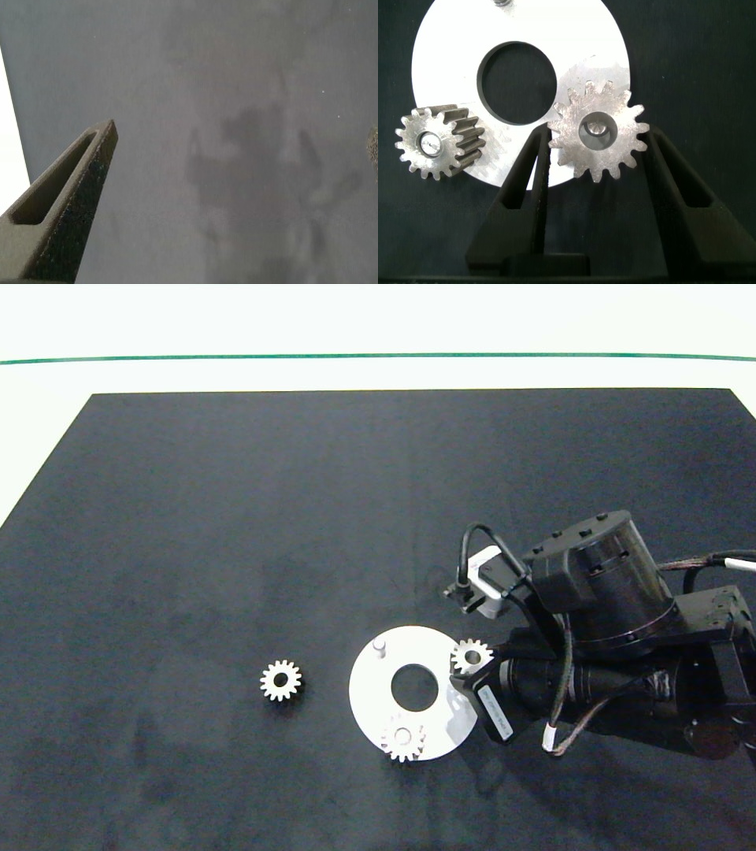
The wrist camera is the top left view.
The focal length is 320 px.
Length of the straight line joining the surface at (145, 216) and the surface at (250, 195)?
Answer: 0.114 meters
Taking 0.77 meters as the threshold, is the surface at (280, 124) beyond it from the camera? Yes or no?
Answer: no
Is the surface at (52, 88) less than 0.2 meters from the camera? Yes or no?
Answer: no
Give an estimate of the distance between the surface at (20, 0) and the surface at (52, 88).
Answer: 0.097 meters
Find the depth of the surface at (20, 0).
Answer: 0.352 meters
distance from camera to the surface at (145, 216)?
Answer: 0.352 meters
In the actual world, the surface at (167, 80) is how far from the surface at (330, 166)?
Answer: 0.183 meters
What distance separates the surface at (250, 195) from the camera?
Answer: 0.326 meters
